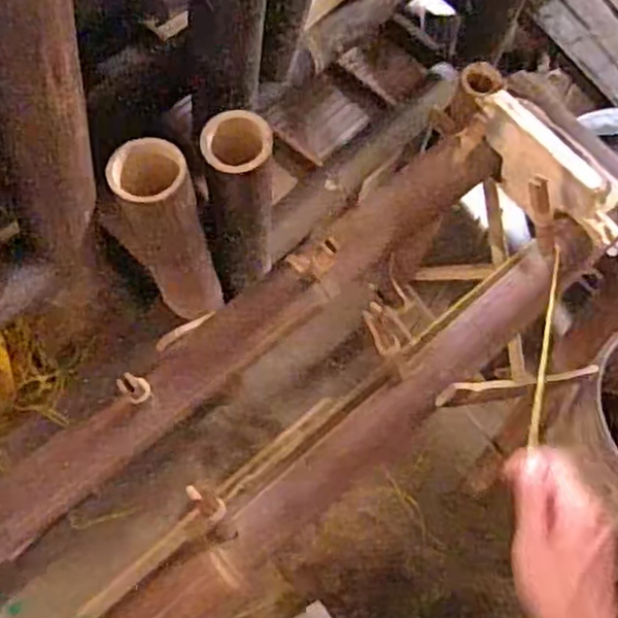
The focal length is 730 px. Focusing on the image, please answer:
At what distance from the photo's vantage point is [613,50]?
142.3 cm

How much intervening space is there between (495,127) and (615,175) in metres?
0.113

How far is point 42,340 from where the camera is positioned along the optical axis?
959 millimetres

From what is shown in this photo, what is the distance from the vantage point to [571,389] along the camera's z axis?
3.950 feet

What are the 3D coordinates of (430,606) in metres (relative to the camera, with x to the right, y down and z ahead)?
(0.220, 0.531, 1.365)

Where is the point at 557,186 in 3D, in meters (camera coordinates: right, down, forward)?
(0.215, -0.107, 0.623)

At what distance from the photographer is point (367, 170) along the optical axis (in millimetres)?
1079

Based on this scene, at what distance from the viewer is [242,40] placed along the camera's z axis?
2.462ft

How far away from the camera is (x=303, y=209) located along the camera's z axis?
3.595 ft

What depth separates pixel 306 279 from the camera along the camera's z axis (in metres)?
0.638

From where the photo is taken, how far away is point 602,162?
0.656 meters

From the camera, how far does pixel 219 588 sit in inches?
21.37

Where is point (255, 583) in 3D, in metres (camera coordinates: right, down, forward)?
(-0.098, 0.505, 1.408)
